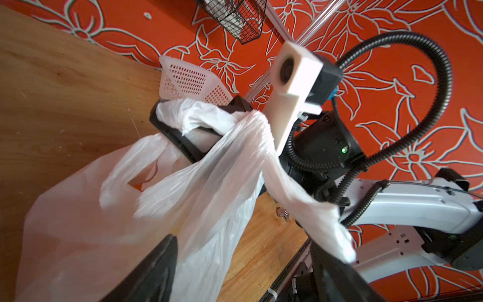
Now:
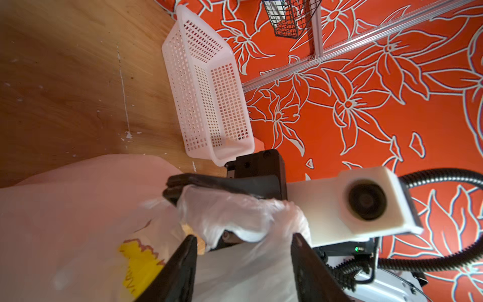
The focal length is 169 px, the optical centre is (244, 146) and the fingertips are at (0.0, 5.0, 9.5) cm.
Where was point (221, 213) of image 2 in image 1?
[186, 108]
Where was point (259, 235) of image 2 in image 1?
[226, 125]
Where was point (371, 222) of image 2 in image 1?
[288, 80]
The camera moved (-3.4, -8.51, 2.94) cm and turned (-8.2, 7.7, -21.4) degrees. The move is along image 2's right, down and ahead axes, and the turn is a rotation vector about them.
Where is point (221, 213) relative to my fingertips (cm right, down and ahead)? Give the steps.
In image 1: (186, 108)
Lens distortion: small
Corrected for the turn = (186, 108) rotated by (8.2, -7.7, 21.4) degrees = (181, 54)
Shift in y = 54 - 213 = -159 px
Pixels from centre = 54 - 146 = -92 px
Depth = (focal length * move down - pixels from centre * move ahead) / shift = (169 * (-8.51) - (-92) * 2.94) / (-159) = (-1438.19 - (-270.48)) / (-159) = -1167.71 / (-159) = 7.3 cm
Right of the camera ≈ -1.0 cm
Down from the camera ≈ 2.7 cm
Offset = (right, down, depth) - fingertips = (-1.0, 2.7, 7.3) - (0.0, 5.0, 9.5) = (-1.0, -2.3, -2.2) cm
Between the fingers? no
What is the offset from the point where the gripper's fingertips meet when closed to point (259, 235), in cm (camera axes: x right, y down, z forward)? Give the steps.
In image 1: (226, 125)
Lens distortion: small
Corrected for the turn = (226, 125) rotated by (8.2, -7.7, 21.4) degrees = (216, 90)
Shift in y = 90 - 235 = -145 px
Pixels from centre = 90 - 146 = -56 px
Depth = (focal length * move down - pixels from centre * move ahead) / shift = (169 * (-8.51) - (-56) * 2.94) / (-145) = (-1438.19 - (-164.64)) / (-145) = -1273.55 / (-145) = 8.8 cm
Right of the camera ≈ 0.8 cm
Down from the camera ≈ 4.4 cm
Offset = (right, down, depth) - fingertips = (0.8, 4.4, 8.8) - (0.0, 5.0, 9.5) = (0.8, -0.6, -0.7) cm
Between the fingers? yes
